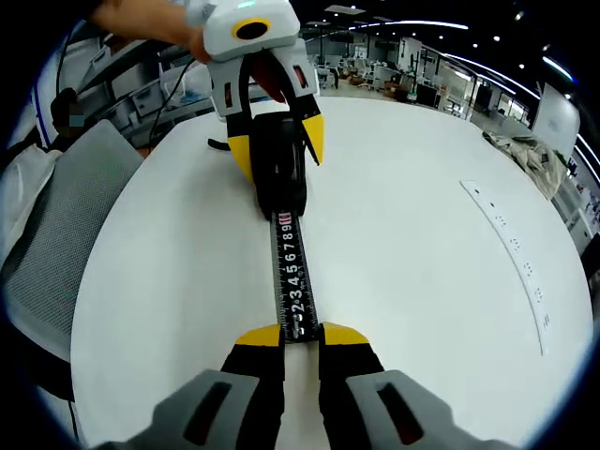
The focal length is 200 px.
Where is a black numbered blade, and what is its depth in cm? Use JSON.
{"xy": [296, 313], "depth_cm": 11.6}
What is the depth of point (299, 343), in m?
0.119
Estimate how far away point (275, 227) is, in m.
0.161
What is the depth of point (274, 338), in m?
0.084
